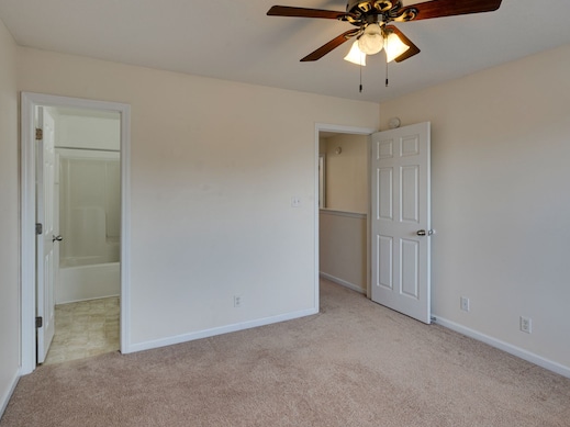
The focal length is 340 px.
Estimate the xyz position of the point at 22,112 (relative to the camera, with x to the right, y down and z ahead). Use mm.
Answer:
(-1864, -717, 2356)

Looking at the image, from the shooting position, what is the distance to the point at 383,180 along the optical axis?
380cm

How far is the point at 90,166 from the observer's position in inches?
183

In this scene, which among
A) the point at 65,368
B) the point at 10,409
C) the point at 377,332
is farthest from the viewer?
the point at 377,332

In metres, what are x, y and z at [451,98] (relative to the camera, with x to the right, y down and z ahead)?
(1.57, -1.09, 3.19)

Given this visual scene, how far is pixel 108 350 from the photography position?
281cm

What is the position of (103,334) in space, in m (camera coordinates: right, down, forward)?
(-1.70, 1.13, 3.15)

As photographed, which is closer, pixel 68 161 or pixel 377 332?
pixel 377 332

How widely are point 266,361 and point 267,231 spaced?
1216mm

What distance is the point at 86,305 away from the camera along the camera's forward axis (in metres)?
3.94

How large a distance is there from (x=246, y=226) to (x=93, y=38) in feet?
6.20

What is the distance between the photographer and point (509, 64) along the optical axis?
2.71 meters

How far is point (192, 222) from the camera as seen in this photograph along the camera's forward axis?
3.00 m

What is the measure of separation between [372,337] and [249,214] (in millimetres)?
1594

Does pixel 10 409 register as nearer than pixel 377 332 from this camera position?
Yes

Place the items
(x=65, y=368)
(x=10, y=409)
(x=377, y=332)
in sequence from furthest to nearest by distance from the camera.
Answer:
(x=377, y=332) → (x=65, y=368) → (x=10, y=409)

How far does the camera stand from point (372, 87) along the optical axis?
336 centimetres

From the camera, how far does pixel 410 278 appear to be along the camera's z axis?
11.6 feet

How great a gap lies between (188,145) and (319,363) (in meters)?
2.10

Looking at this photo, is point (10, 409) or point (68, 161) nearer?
point (10, 409)

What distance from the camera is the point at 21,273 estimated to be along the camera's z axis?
2.39 m

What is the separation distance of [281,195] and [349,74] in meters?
1.29

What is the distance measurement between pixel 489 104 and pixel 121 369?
3637mm
